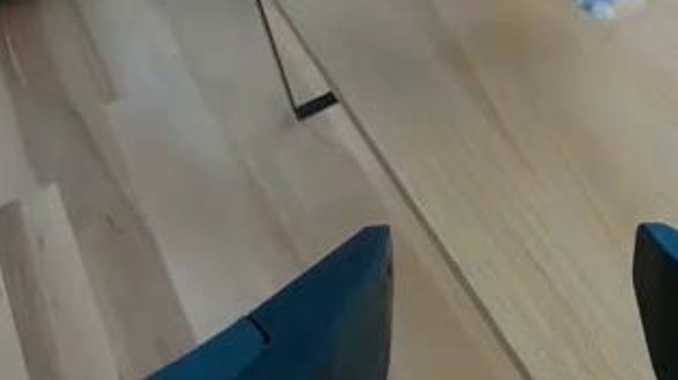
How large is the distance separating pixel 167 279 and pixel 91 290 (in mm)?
45

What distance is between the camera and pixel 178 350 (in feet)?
1.392

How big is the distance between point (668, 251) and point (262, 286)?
36.3 centimetres

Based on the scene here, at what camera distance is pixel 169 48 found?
1.821ft

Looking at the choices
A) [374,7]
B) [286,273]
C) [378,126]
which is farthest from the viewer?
[286,273]

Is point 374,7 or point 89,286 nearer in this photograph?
point 374,7

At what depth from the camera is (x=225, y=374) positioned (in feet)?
0.217

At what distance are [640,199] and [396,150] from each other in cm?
10.3

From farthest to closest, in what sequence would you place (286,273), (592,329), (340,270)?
(286,273), (592,329), (340,270)

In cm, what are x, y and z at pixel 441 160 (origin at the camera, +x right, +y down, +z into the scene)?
(4.4, -1.2, 29.1)

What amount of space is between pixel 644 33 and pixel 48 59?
0.444 m

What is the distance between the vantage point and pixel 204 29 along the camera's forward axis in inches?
22.11

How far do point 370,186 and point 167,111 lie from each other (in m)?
0.163

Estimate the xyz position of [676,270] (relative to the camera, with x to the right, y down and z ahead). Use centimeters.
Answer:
(4.3, 1.0, 8.4)

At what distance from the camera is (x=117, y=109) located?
0.530m

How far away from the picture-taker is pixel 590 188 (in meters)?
0.273

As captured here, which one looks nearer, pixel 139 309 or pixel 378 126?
pixel 378 126

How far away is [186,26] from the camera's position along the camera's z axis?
0.566 metres

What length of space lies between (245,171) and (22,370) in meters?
0.168

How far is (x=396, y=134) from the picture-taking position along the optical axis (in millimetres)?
301

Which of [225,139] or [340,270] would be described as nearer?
[340,270]

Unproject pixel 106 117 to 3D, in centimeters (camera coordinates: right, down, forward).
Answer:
(-16.1, -5.3, 52.6)

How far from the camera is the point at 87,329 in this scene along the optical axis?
0.441m
